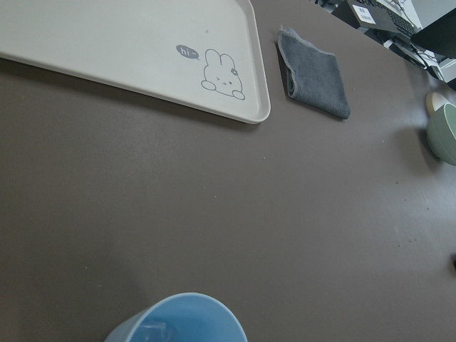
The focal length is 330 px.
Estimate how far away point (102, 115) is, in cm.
28.6
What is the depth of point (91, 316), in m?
0.225
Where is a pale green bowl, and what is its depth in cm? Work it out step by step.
Location: (442, 122)
Opposite edges: (441, 107), (441, 158)
Apparent size = 158 − 107 = 51 px
Actual size ≈ 10.0 cm
Distance from the camera = focal length × actual size / apparent size = 330 × 10.0 / 51 = 64.7 cm
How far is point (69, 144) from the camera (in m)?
0.261
